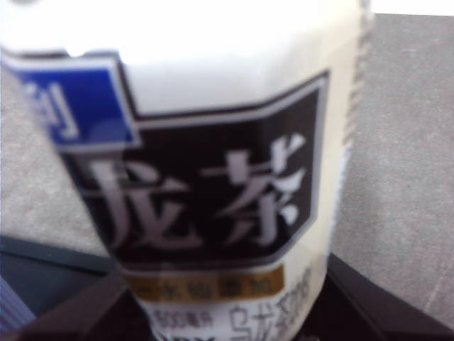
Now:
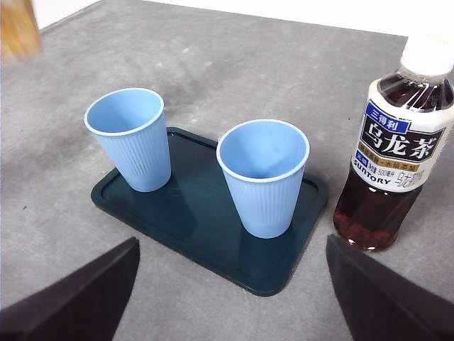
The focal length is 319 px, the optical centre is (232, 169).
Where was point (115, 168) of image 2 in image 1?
out of view
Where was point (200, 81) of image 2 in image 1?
out of view
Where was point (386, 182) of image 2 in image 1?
out of view
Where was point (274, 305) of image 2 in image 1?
out of view
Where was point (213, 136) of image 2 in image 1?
out of view
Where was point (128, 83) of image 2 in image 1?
out of view
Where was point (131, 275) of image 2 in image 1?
on the gripper
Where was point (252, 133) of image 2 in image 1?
out of view
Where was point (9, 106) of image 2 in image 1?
out of view
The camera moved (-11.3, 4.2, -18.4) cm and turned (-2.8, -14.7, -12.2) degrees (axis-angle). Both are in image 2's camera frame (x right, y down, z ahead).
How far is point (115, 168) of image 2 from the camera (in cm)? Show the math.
Same point in image 1: out of view, so can't triangulate
Estimated depth ~ 42.8 cm
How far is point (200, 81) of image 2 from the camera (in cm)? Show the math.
Same point in image 1: out of view, so can't triangulate
Estimated depth ~ 56.6 cm
